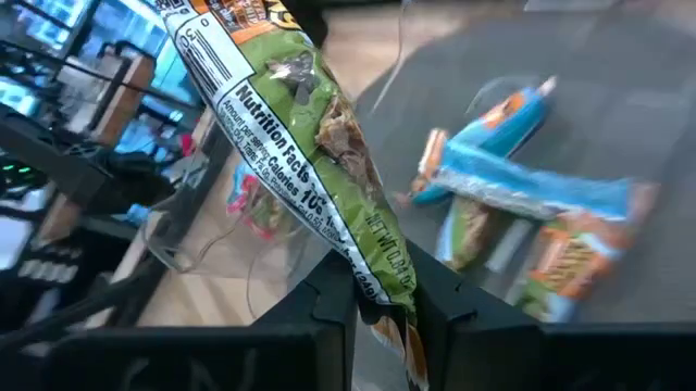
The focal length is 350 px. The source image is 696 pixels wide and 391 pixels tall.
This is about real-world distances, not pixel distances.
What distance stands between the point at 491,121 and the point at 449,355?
0.22 m

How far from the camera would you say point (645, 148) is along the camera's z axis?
215 millimetres

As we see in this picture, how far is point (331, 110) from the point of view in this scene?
8.1 centimetres

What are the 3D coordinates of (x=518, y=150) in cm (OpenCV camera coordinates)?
(12.8, -3.4, 26.4)

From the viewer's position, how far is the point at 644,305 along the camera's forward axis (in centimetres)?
18.9

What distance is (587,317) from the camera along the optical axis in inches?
7.98

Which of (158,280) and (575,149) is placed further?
(158,280)

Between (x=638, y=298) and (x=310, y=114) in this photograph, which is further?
(x=638, y=298)

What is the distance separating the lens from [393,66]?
15.65 inches

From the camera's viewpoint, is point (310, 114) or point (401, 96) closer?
point (310, 114)

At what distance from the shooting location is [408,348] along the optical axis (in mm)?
80

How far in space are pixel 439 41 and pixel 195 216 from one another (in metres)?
0.44

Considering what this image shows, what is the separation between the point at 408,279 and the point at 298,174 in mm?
34

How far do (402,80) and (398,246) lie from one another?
1.080ft

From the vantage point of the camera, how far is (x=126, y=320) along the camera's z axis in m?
0.57

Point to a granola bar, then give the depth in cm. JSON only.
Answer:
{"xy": [299, 152], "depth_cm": 8.0}

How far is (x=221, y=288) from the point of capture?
44.9 centimetres

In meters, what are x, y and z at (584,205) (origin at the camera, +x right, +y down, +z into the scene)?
(0.138, 0.006, 0.204)
